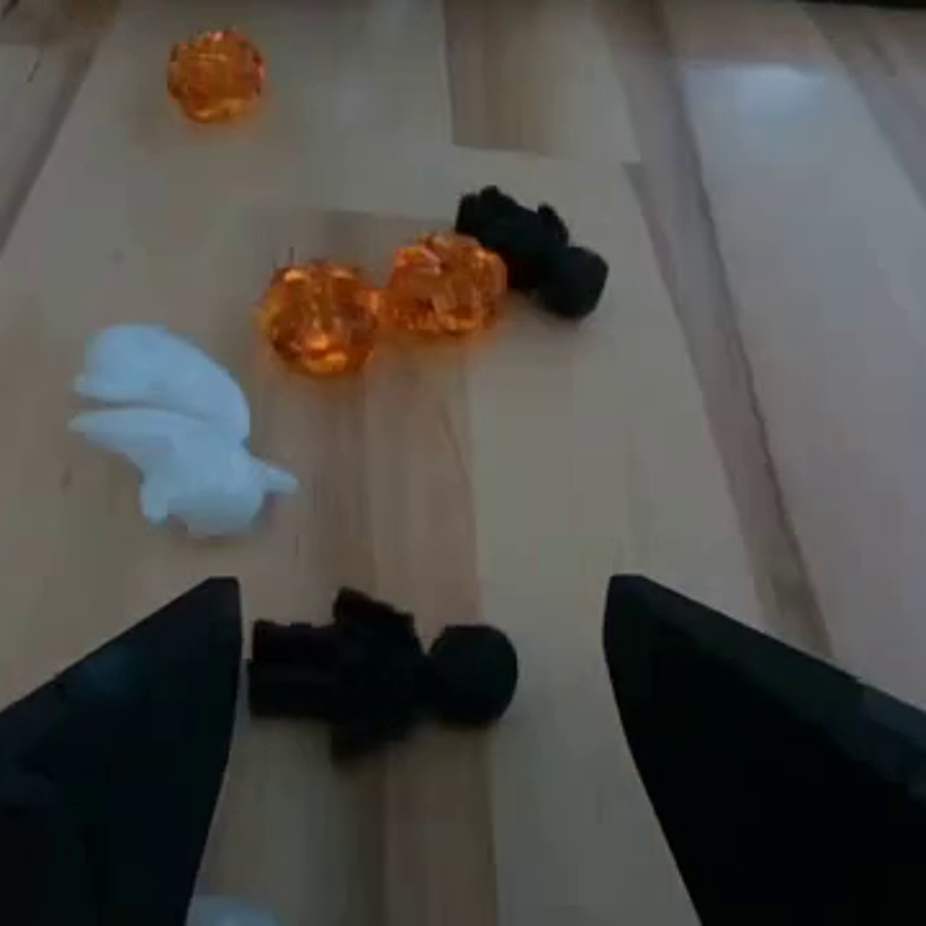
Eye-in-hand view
**Of the small translucent orange pumpkin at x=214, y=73 and the small white ghost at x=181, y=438, which would the gripper's fingertips have to travel farther to reach?
a: the small white ghost
b: the small translucent orange pumpkin**
b: the small translucent orange pumpkin

**Looking through the camera, how would the small translucent orange pumpkin at x=214, y=73 have to move, left/right, up/down and forward/back, to end up at the Halloween decoration at x=345, y=672?
a: 0.030 m to the right, then 0.119 m down, then 0.087 m back
b: 0.030 m to the left, then 0.119 m up, then 0.087 m back
c: 0.030 m to the left, then 0.119 m down, then 0.087 m back
d: 0.030 m to the right, then 0.119 m up, then 0.087 m back**
a: 0.030 m to the right, then 0.119 m down, then 0.087 m back

